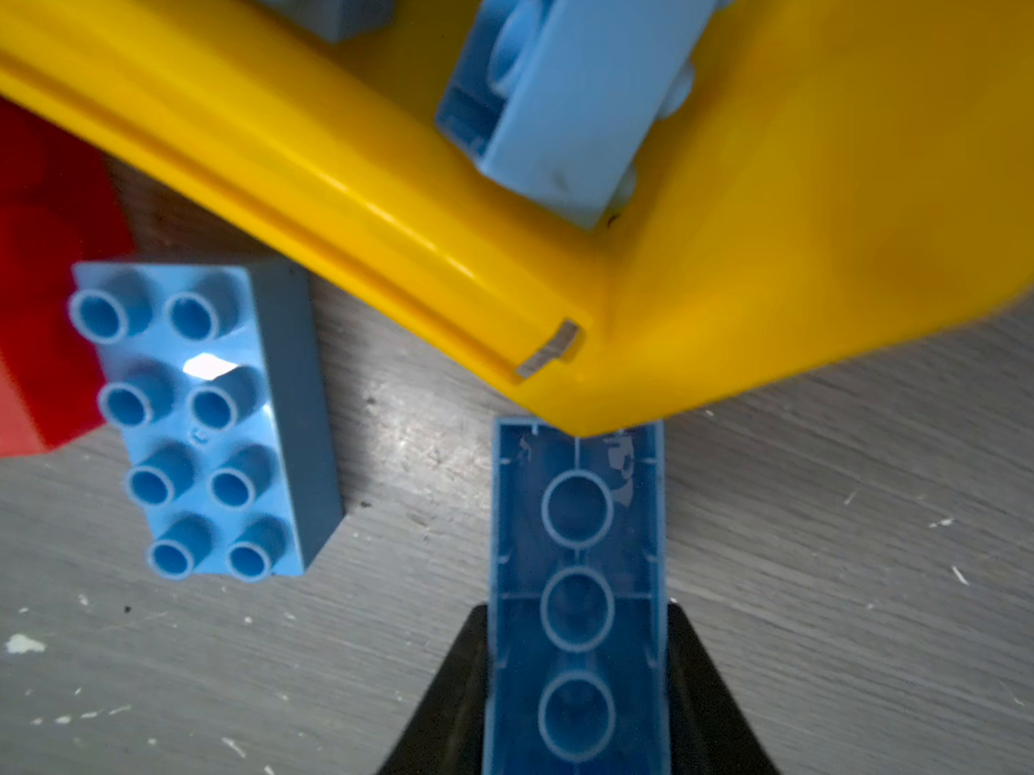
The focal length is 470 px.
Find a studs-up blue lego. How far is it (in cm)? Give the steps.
Location: (203, 335)
Opposite edges: (183, 264), (230, 573)
Apparent span = sqrt((230 - 183)^2 + (573 - 264)^2) = 313 px
Physical span: about 5.9 cm
Distance = focal length * physical span / apparent span = 470 * 5.9 / 313 = 8.9 cm
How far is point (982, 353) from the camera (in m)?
0.107
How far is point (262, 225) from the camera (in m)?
0.061
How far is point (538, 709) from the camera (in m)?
0.073
